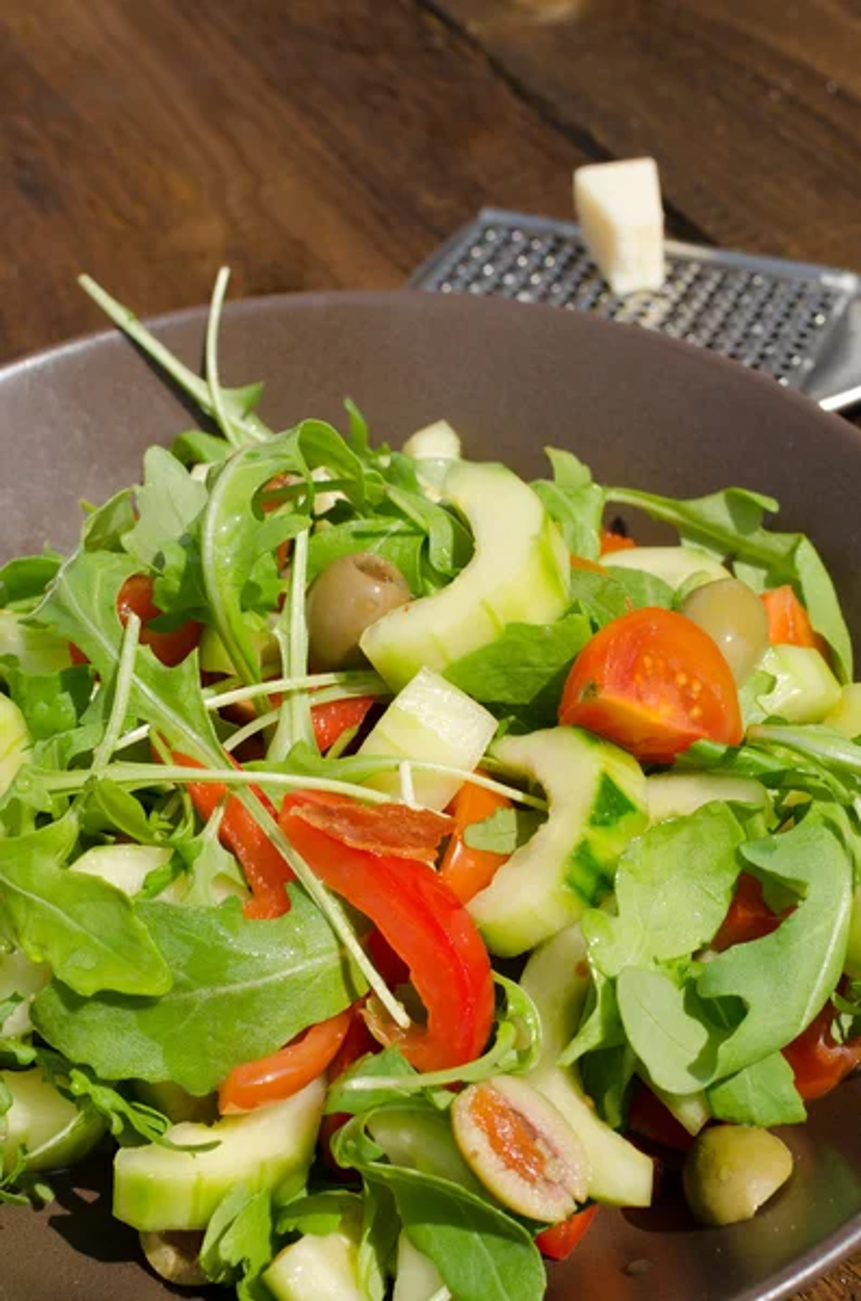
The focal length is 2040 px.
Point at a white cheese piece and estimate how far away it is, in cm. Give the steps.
Location: (623, 222)
Endpoints: (610, 163), (636, 289)
Size in the image = √((636 − 610)² + (289 − 163)²) = 129 px
Physical size ≈ 3.4 cm
Depth = focal length × physical size ÷ size in the image = 2040 × 3.4 ÷ 129 = 53.8 cm
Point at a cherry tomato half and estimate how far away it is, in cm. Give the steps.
Location: (653, 686)
Endpoints: (571, 671), (738, 703)
Size in the image = √((738 − 571)² + (703 − 671)²) = 170 px
Physical size ≈ 2.8 cm
Depth = focal length × physical size ÷ size in the image = 2040 × 2.8 ÷ 170 = 33.6 cm
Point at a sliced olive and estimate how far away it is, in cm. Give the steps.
Location: (521, 1148)
Endpoints: (469, 1087), (573, 1208)
Size in the image = √((573 − 469)² + (1208 − 1087)²) = 160 px
Physical size ≈ 2.4 cm
Depth = focal length × physical size ÷ size in the image = 2040 × 2.4 ÷ 160 = 30.6 cm
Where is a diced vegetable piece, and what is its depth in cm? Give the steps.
Location: (562, 1083)
Endpoints: (543, 944), (619, 1204)
Size in the image = √((619 − 543)² + (1204 − 944)²) = 271 px
Physical size ≈ 4.3 cm
Depth = focal length × physical size ÷ size in the image = 2040 × 4.3 ÷ 271 = 32.4 cm
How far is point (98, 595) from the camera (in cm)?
36.3
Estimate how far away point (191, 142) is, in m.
0.666
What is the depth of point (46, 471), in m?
0.438
